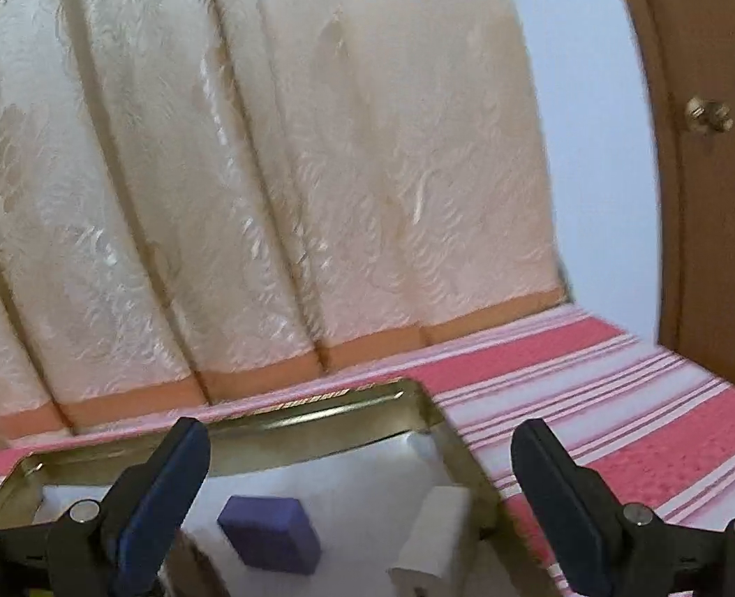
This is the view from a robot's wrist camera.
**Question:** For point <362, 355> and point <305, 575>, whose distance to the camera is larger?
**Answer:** Point <362, 355>.

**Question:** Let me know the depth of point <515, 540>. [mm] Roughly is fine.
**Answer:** 137 millimetres.

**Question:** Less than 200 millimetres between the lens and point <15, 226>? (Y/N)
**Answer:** N.

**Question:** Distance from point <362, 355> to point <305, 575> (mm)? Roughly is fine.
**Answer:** 228 millimetres.

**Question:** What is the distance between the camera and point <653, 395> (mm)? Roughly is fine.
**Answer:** 256 millimetres.

